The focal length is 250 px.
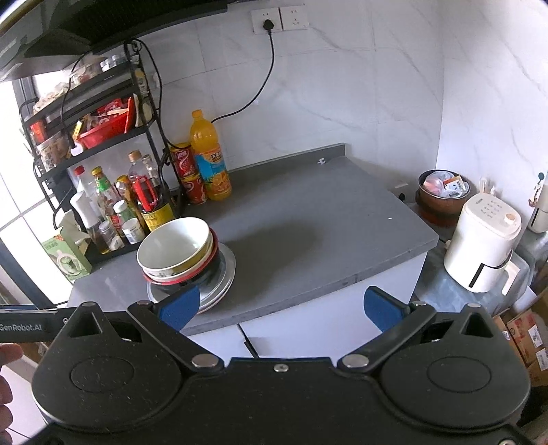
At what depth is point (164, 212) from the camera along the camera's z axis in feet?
2.082

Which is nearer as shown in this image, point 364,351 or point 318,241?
point 364,351

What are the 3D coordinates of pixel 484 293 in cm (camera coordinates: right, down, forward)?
(66.5, 21.5, 62.1)

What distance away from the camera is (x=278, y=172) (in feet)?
2.875

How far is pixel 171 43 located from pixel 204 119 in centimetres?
26.5

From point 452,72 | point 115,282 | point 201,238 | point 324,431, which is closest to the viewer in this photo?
point 324,431

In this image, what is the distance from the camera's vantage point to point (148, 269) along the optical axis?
0.406m

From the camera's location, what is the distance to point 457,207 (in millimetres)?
829

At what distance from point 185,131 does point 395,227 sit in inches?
26.16

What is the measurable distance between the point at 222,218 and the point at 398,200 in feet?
1.651

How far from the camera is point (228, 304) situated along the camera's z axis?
1.606 ft

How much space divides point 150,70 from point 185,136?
0.245 metres

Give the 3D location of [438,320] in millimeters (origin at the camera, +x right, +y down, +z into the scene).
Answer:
(56, 33, 74)

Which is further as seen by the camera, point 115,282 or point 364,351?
point 115,282

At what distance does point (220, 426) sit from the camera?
36mm

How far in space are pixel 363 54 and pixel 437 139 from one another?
591 mm

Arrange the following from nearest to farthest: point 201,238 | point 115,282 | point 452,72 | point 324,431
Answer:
point 324,431 < point 201,238 < point 115,282 < point 452,72

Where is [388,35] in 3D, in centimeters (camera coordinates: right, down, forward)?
(39.1, -70.3, 67.6)

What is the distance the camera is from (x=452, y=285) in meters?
0.696

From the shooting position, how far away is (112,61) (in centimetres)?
43.0

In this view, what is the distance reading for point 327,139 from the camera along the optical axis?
34.62 inches

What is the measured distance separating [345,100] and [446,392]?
36.36 inches

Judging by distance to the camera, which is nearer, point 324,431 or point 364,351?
point 324,431
